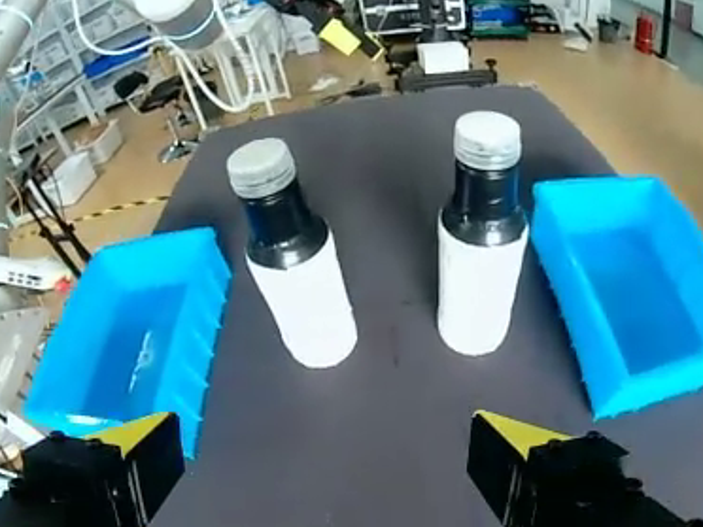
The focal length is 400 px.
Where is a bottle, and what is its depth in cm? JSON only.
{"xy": [291, 248], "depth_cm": 25.2}
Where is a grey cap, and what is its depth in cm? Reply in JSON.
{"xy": [484, 135], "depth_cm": 20.4}
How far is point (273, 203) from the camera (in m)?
0.231
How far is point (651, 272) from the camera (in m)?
0.334
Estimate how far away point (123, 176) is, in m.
2.431
